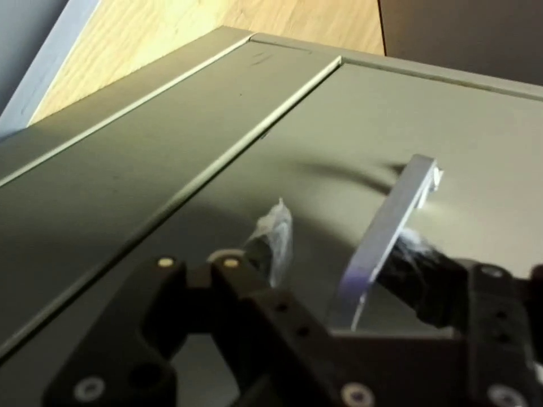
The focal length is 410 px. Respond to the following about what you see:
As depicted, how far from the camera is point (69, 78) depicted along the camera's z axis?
269 mm

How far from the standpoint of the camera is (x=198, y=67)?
1.047 ft

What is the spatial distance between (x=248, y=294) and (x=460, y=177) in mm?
155

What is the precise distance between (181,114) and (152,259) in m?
0.165

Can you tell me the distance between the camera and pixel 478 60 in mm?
757

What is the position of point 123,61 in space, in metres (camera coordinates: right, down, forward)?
(-0.110, -0.106, 0.302)

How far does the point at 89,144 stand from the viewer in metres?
0.241

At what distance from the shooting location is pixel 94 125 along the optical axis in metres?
0.256

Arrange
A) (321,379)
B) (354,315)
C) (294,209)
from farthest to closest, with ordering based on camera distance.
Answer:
(294,209)
(354,315)
(321,379)

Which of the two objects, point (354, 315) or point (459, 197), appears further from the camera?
point (459, 197)

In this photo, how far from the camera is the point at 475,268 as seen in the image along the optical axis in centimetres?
12.2

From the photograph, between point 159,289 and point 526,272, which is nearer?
point 159,289

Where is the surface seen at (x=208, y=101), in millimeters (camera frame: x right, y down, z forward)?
(-43, -69, 278)

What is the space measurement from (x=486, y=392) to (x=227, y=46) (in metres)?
0.329

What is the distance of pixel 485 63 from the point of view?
755 millimetres

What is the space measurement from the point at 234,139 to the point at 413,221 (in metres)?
0.110

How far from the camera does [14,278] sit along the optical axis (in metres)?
0.168
